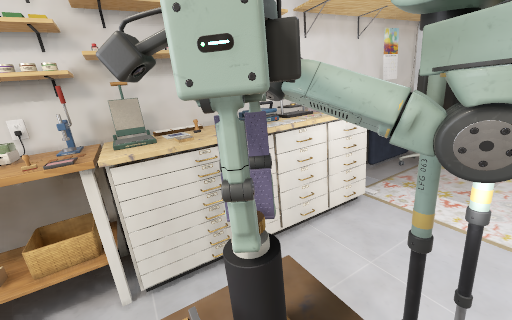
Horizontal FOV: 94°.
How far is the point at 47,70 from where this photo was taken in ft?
4.430

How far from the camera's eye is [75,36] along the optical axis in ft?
4.873

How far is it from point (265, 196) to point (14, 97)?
6.256 ft

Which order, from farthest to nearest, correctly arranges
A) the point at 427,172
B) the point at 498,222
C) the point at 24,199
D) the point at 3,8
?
the point at 498,222 → the point at 24,199 → the point at 3,8 → the point at 427,172

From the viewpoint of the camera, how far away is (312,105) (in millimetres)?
455

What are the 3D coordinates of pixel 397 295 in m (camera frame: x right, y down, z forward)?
(0.742, 0.711, 1.246)

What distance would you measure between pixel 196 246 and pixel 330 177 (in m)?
1.157

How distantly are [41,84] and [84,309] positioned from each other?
1.361m

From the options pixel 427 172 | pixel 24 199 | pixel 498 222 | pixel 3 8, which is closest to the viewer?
pixel 427 172

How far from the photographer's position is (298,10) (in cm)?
220.9

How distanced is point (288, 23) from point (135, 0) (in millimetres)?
1744

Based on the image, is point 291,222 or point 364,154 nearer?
point 291,222

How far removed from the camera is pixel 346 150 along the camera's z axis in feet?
6.495

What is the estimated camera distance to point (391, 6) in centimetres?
238.9

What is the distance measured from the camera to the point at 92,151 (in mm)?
1375

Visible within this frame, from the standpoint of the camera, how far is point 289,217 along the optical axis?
180.2 centimetres

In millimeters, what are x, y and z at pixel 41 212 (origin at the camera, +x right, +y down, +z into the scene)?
(-1417, 347, 1569)

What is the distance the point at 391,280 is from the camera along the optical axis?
4.403ft

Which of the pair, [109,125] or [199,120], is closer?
[109,125]

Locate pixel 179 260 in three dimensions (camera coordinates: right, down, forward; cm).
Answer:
(-45.8, 60.1, 142.2)

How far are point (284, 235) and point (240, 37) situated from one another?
186.7 cm

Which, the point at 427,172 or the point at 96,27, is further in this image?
the point at 96,27

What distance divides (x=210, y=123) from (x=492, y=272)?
6.792 ft
